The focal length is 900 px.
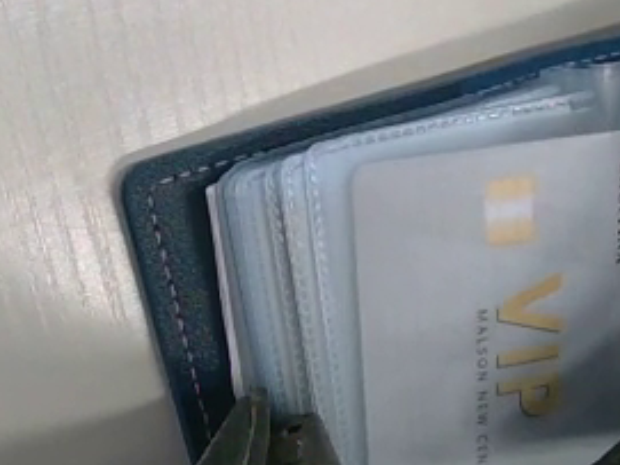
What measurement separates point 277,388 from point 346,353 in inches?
0.48

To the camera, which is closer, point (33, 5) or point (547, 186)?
point (33, 5)

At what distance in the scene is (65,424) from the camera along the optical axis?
0.134m

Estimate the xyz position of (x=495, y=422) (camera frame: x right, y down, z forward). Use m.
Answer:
(0.033, 0.034, 0.155)

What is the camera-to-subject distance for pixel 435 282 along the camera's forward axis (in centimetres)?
14.4

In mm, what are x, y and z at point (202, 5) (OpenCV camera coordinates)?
(-16, -33, 135)

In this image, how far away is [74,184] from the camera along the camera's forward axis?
12.9cm

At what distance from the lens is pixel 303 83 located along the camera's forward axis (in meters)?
0.146

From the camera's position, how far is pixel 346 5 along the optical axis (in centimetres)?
14.8

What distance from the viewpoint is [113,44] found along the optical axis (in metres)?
0.129

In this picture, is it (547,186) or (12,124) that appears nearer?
(12,124)

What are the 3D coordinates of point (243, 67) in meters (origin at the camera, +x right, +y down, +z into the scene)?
(-0.010, -0.025, 0.140)

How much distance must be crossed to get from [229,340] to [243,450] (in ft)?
0.086

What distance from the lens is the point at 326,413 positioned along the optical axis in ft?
0.474

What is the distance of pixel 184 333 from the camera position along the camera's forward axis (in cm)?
13.9

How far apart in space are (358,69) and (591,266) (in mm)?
51

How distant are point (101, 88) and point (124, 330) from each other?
36 millimetres

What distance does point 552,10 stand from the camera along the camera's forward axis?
174 mm
